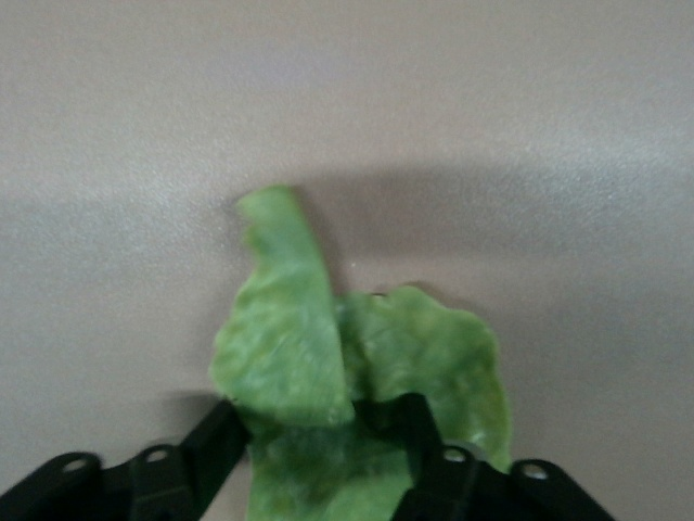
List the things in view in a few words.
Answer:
Green leafy piece, black gripper fingers, greyish surface
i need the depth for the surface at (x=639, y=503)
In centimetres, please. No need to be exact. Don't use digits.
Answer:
sixteen centimetres
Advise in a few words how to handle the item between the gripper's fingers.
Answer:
Grip gently to avoid tearing it.
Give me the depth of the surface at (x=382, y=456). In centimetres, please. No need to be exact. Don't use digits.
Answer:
fourteen centimetres
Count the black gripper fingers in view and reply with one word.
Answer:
Two
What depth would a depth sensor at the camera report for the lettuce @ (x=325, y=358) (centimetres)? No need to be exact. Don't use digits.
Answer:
thirteen centimetres
